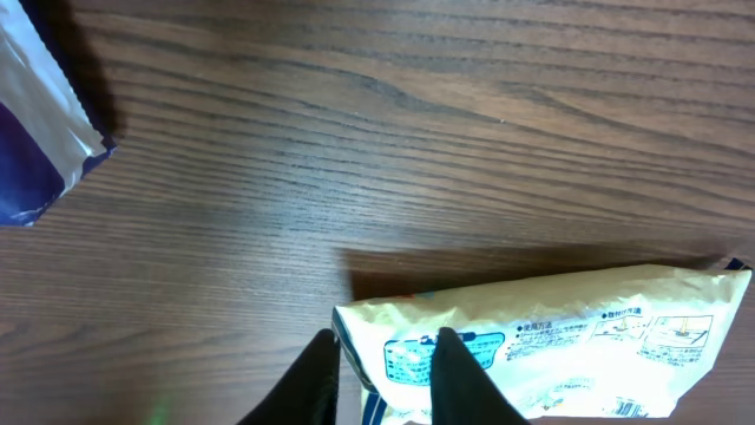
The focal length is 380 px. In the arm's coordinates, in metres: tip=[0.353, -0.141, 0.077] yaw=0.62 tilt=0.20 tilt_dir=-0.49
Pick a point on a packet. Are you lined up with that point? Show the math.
Packet: pixel (53, 145)
Going straight down, the gripper lands at: (360, 175)
Error right in the picture: about -0.087 m
Error up in the picture: about 0.034 m
Picture right, in the arm's axes = (cos(yaw), sin(yaw)) = (cos(0.62), sin(0.62)) = (0.814, 0.581)
Picture up, in the arm's axes = (-sin(yaw), cos(yaw)) = (-0.581, 0.814)
Move = error right * picture right + error up * picture up = -0.087 * (0.814, 0.581) + 0.034 * (-0.581, 0.814) = (-0.091, -0.023) m
Goal = tip + move = (0.353, -0.141) + (-0.091, -0.023) = (0.262, -0.164) m
Distance to move = sqrt((-0.091)^2 + (-0.023)^2) = 0.094 m
Lined up (within 0.02 m)? 0.094 >= 0.02, so no
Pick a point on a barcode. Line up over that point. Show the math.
Barcode: pixel (628, 409)
Going straight down, the gripper lands at: (360, 175)
Error right in the picture: about 0.165 m
Error up in the picture: about -0.155 m
Picture right, in the arm's axes = (cos(yaw), sin(yaw)) = (cos(0.62), sin(0.62)) = (0.814, 0.581)
Picture up, in the arm's axes = (-sin(yaw), cos(yaw)) = (-0.581, 0.814)
Move = error right * picture right + error up * picture up = 0.165 * (0.814, 0.581) + (-0.155) * (-0.581, 0.814) = (0.224, -0.030) m
Goal = tip + move = (0.353, -0.141) + (0.224, -0.030) = (0.577, -0.171) m
Distance to move = sqrt(0.224^2 + (-0.030)^2) = 0.226 m
Lined up to begin with (within 0.02 m)? 0.226 >= 0.02, so no
